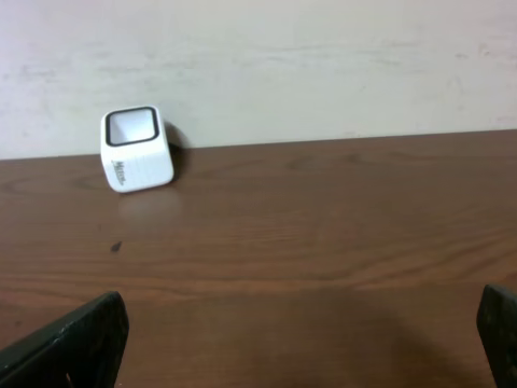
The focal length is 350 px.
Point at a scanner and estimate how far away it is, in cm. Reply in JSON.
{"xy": [136, 148], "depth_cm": 45.9}
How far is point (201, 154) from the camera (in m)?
0.590
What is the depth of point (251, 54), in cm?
52.0
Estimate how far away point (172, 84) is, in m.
0.542
